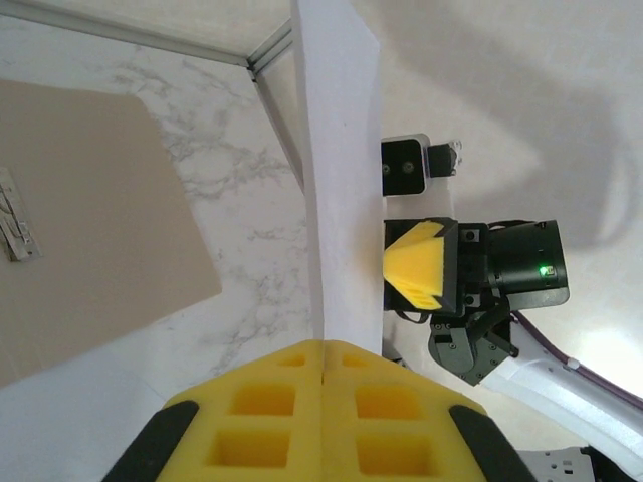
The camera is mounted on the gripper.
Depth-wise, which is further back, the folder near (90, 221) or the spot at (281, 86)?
The spot at (281, 86)
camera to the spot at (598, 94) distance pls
Approximately 59 centimetres
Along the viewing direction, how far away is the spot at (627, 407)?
Approximately 36 centimetres
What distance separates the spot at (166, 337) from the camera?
Approximately 47 centimetres
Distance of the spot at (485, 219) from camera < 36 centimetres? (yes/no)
No
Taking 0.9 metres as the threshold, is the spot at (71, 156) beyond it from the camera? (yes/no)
No
